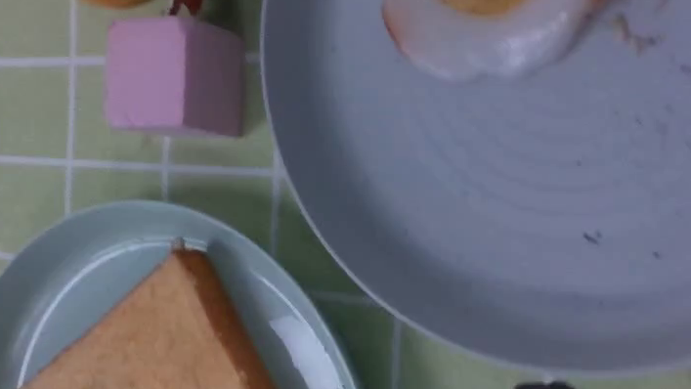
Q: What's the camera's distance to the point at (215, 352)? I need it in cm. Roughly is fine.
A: ~29 cm
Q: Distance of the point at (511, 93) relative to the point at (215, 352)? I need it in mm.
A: ~127 mm
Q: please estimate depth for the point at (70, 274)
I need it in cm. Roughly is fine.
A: ~35 cm
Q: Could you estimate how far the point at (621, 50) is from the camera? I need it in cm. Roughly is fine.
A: ~26 cm
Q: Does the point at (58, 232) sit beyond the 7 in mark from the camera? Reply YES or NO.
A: YES
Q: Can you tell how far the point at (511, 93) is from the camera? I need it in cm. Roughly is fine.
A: ~27 cm
